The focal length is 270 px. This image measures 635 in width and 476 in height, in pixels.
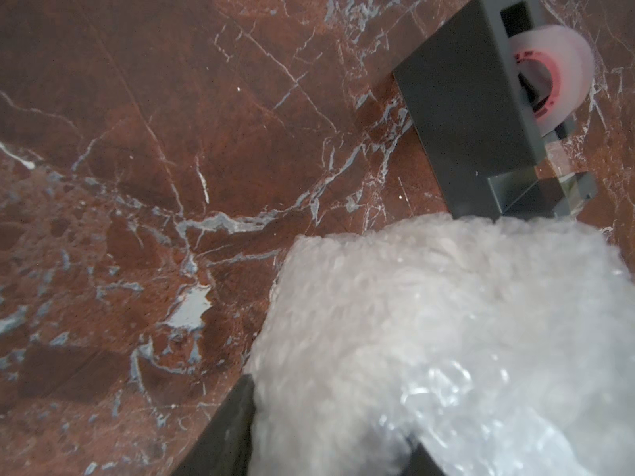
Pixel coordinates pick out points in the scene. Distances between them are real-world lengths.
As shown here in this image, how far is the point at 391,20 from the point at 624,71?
1.043 ft

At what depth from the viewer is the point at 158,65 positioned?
11.5 centimetres

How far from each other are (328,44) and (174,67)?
3.31 inches

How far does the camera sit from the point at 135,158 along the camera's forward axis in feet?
0.364

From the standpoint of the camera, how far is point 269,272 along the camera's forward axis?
0.440 feet

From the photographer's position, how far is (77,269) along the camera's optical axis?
102mm

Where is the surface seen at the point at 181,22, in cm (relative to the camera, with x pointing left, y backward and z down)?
(6.2, -11.9, -9.2)

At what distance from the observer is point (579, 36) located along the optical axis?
12.2 centimetres

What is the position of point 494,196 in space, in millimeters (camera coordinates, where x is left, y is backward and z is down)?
(-102, -158, -23)

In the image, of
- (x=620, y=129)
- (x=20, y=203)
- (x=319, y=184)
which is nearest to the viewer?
(x=20, y=203)

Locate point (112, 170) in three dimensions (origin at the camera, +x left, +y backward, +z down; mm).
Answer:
(85, -108, -26)

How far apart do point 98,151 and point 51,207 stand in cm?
2.6

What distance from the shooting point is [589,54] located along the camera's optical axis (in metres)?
0.122

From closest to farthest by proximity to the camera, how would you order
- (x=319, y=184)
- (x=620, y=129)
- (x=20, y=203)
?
(x=20, y=203), (x=319, y=184), (x=620, y=129)

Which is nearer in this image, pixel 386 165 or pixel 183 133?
pixel 183 133

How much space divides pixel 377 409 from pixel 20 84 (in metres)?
0.157

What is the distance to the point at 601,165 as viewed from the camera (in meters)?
0.277

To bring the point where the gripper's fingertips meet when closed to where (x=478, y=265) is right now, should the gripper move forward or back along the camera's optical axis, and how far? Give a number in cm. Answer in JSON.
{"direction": "back", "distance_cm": 2.1}

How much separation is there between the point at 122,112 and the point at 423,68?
154 mm

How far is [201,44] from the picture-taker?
4.83 inches

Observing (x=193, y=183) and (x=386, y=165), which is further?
(x=386, y=165)

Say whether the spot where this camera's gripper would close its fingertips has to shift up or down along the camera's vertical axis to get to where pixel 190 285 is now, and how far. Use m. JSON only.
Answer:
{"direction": "up", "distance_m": 0.030}

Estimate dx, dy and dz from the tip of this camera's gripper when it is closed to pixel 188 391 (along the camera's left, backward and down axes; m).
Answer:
(0.054, -0.022, 0.014)

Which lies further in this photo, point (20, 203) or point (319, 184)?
point (319, 184)

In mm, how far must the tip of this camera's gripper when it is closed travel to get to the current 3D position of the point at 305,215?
78

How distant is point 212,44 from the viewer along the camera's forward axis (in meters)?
0.125

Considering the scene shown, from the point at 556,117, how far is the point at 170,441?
227 mm
